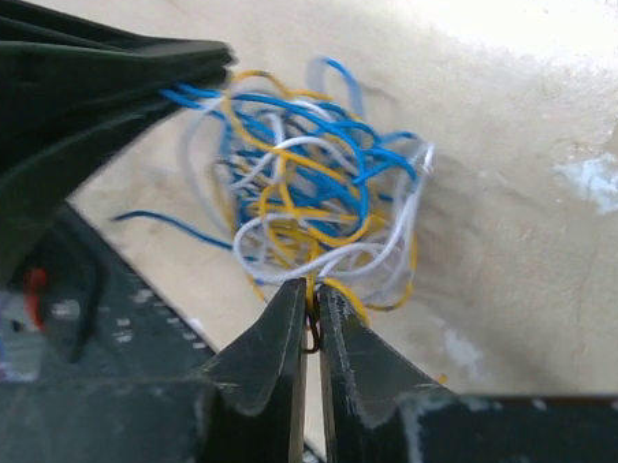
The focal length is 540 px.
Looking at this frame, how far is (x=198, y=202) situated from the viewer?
0.27m

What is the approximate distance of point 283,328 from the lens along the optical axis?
0.10 metres

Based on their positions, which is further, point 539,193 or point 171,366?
point 171,366

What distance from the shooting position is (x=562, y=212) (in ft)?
0.51

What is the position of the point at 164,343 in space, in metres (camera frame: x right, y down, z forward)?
(-0.076, 0.059, 0.285)

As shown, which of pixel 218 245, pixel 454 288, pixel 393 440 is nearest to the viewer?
pixel 393 440

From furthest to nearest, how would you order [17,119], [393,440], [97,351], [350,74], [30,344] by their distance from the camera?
[30,344], [97,351], [350,74], [17,119], [393,440]

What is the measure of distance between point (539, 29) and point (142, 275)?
9.16 inches

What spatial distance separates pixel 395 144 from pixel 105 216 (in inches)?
8.17

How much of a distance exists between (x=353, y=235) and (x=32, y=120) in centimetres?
9.1

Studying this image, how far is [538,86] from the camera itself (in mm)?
160

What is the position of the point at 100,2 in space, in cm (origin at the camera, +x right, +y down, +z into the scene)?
(-12.9, -14.2, 33.2)

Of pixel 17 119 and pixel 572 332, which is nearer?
pixel 17 119

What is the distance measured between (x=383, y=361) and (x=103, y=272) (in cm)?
27.3

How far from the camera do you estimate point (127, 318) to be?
1.011ft

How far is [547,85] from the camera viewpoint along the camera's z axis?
0.16m

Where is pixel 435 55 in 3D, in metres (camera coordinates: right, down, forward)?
(0.043, -0.060, 0.182)

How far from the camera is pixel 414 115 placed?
0.19m

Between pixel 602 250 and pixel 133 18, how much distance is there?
0.28 metres

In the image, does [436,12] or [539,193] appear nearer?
[539,193]

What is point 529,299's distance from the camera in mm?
162

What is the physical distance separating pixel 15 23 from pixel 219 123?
11.4 centimetres

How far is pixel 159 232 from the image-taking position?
29.2cm
